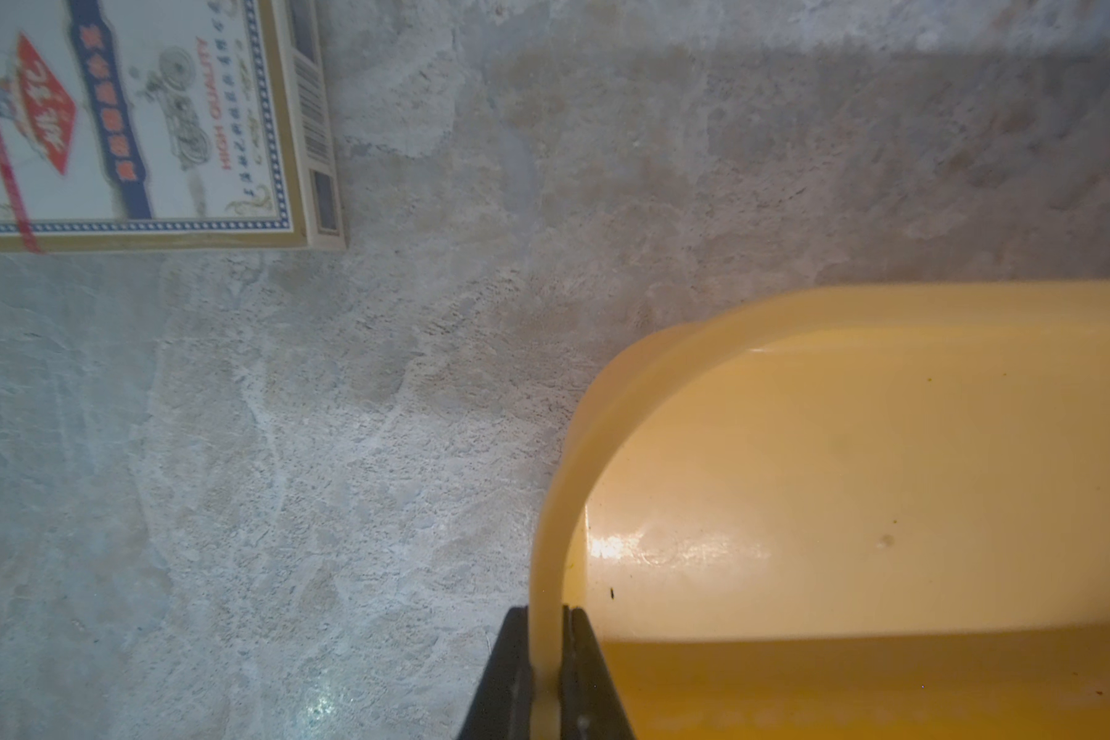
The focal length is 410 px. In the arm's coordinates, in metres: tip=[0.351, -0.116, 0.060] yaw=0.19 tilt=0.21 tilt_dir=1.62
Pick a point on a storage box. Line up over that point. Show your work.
Storage box: pixel (154, 119)
Spot straight below the gripper: (547, 506)
Error right in the image ~ -0.090 m
Error up in the image ~ 0.106 m
Image right, in the arm's axes = (cos(yaw), sin(yaw)) = (cos(0.19), sin(0.19)) = (0.982, 0.189)
Image up, in the arm's axes = (-sin(yaw), cos(yaw)) = (-0.189, 0.982)
Move = error right * image right + error up * image up = -0.090 * (0.982, 0.189) + 0.106 * (-0.189, 0.982) = (-0.108, 0.087) m
New position = tip + move = (0.351, -0.116) + (-0.108, 0.087) = (0.243, -0.029) m
Length of the move = sqrt((-0.108)**2 + 0.087**2) = 0.139 m
Lined up before moving (within 0.02 m)? 0.139 >= 0.02, so no
